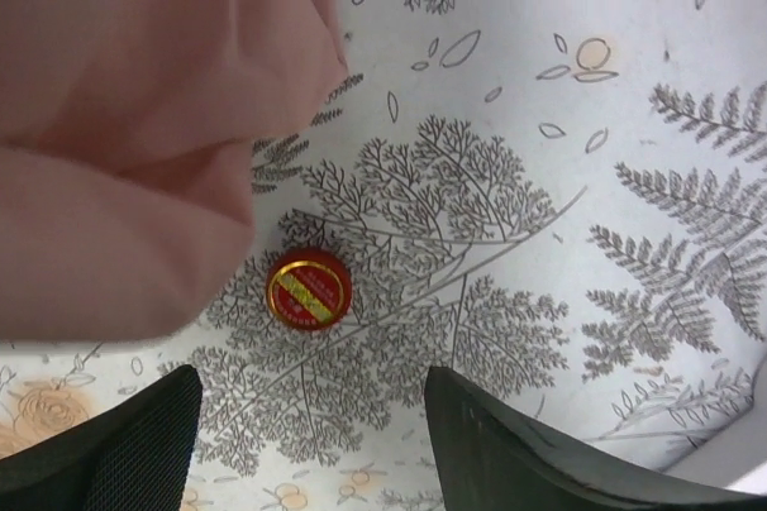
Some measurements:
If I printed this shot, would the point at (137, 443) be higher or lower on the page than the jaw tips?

Lower.

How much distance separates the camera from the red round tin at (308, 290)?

Around 16.3 cm.

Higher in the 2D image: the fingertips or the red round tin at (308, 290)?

The red round tin at (308, 290).

